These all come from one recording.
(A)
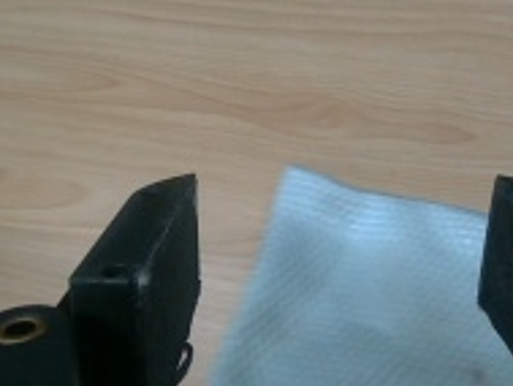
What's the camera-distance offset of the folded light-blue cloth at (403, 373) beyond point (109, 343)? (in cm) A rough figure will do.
10 cm.
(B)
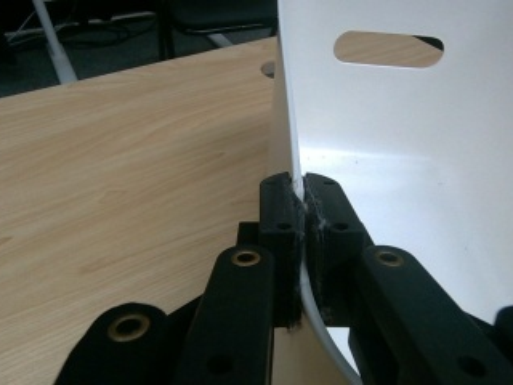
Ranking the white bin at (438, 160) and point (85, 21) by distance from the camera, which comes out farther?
Point (85, 21).
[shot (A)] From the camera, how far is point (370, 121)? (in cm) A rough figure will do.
24 cm.
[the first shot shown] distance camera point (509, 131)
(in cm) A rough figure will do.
22 cm.
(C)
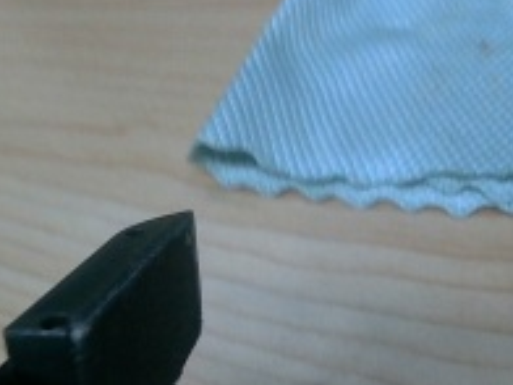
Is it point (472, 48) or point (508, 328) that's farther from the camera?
Point (472, 48).
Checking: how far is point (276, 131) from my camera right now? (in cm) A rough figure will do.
17 cm.
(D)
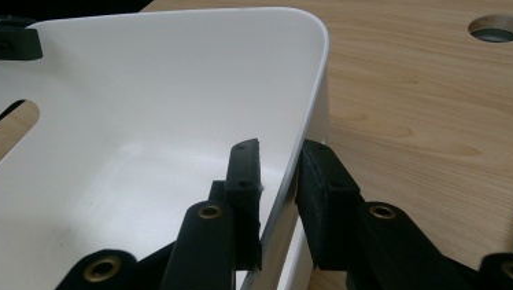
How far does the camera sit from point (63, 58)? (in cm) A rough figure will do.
25 cm.
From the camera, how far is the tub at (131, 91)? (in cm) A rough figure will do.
26 cm.
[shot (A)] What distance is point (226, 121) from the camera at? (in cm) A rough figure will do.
25 cm.
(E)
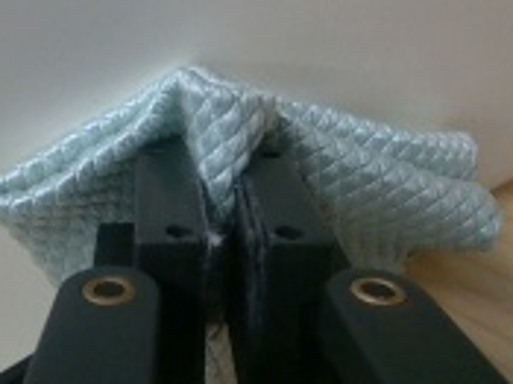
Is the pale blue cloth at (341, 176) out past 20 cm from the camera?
No.
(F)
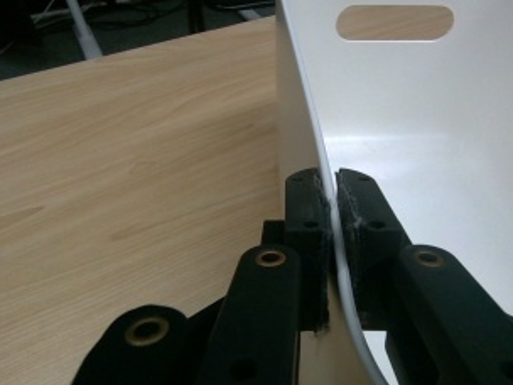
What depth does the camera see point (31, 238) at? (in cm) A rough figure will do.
26 cm.
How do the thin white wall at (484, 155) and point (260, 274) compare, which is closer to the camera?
Point (260, 274).
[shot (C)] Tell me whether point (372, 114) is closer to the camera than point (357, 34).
Yes.
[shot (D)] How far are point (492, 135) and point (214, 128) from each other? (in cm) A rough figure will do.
23 cm.
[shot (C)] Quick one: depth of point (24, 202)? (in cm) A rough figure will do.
19 cm.
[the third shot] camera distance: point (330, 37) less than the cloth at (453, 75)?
No.
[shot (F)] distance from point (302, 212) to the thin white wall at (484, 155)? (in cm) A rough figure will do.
25 cm.
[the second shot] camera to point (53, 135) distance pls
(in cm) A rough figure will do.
33 cm.
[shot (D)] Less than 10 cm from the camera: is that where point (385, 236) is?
Yes.
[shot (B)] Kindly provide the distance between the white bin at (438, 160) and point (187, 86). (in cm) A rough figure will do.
28 cm.
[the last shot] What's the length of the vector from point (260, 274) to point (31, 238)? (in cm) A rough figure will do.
25 cm.
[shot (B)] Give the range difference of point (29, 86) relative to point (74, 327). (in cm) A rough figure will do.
125 cm.
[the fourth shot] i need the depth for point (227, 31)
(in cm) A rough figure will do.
19 cm.
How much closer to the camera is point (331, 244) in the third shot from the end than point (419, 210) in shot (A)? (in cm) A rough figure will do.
12 cm.
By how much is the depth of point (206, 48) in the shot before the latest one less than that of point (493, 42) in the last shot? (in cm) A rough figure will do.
15 cm.
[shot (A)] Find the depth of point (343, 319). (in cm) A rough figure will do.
19 cm.
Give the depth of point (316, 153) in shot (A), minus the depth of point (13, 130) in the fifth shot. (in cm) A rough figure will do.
13 cm.
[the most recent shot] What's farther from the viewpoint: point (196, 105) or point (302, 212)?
Point (196, 105).
